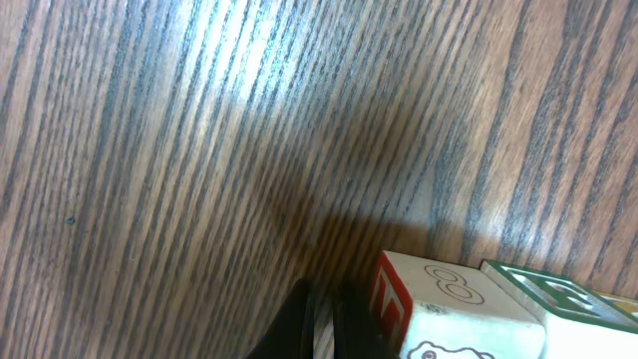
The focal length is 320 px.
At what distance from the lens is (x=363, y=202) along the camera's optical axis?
9.2 centimetres

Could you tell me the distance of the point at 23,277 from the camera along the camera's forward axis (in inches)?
3.63

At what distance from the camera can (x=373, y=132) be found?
0.289ft

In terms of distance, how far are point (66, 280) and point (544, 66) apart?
0.15 meters

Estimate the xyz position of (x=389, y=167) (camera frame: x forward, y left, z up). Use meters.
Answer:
(0.090, -0.019, 0.004)

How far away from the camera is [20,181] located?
0.09 metres

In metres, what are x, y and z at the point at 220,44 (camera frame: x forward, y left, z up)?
(0.082, 0.025, 0.035)

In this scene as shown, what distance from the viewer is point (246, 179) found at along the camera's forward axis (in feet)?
0.29

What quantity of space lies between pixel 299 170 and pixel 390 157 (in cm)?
2.5

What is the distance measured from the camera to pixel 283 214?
3.60 inches

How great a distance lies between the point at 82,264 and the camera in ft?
0.30

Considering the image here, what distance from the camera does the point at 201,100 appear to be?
0.09 meters

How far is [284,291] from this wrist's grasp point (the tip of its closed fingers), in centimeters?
1.0

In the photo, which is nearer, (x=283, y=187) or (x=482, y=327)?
(x=482, y=327)

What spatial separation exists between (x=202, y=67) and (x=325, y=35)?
0.107 feet

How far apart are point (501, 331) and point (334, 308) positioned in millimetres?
43

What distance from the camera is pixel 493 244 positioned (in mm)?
96

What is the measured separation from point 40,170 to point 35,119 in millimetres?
14

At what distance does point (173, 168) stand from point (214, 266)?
30 millimetres

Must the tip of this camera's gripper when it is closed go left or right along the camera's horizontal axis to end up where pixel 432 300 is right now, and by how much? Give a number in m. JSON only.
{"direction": "right", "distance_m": 0.025}

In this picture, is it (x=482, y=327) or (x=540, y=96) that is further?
(x=540, y=96)

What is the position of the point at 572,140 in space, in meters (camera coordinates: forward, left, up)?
(0.090, -0.071, 0.011)

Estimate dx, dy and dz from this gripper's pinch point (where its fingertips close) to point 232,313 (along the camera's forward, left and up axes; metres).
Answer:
(0.001, 0.025, -0.006)

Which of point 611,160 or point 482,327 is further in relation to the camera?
point 611,160
